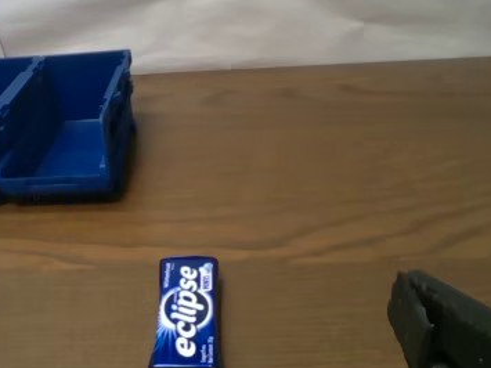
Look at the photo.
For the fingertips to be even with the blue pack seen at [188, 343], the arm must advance 3.3 inches.
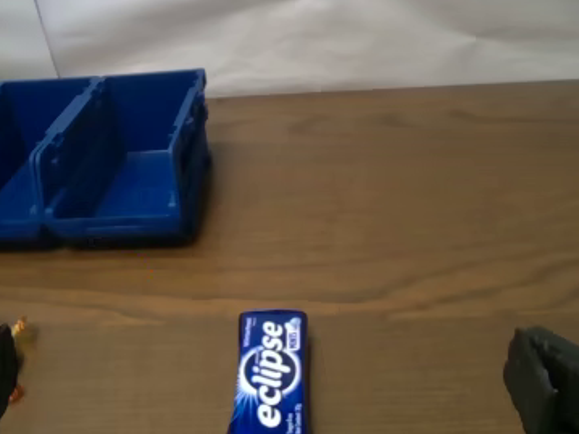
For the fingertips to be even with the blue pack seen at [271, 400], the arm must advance 3.5 inches.
